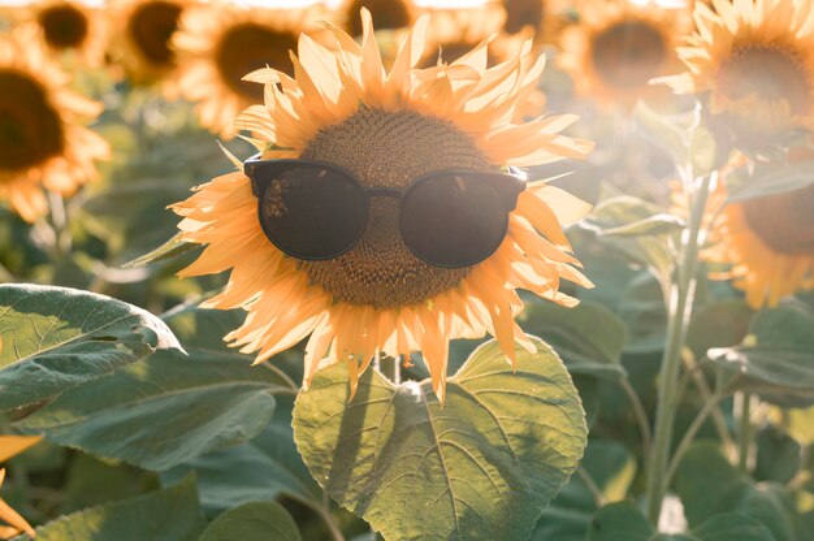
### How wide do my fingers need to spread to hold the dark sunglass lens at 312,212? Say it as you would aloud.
Two inches

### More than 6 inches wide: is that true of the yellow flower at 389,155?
Yes

